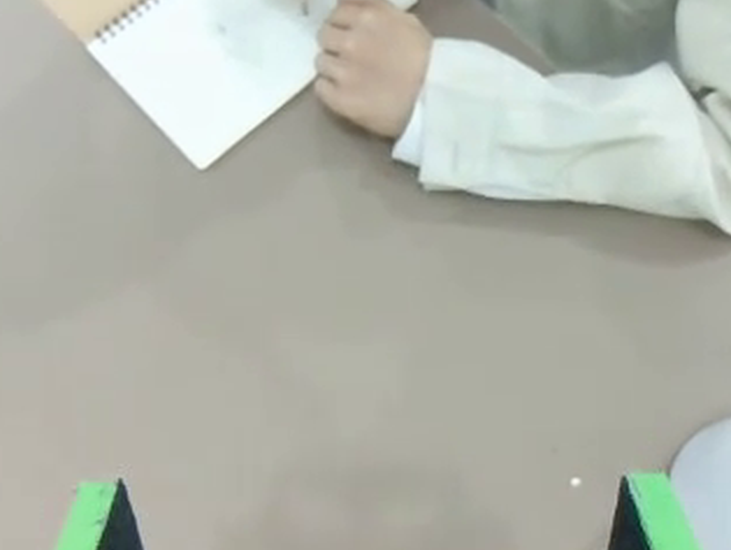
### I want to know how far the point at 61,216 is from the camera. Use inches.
22.1 inches

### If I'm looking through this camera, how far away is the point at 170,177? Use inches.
22.4 inches

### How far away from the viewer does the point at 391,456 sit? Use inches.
20.2 inches

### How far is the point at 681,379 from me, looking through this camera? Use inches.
20.6 inches

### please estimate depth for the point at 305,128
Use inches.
22.8 inches

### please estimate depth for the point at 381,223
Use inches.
22.0 inches

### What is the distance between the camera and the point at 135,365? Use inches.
20.9 inches

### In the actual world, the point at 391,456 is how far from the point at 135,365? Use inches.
6.8 inches

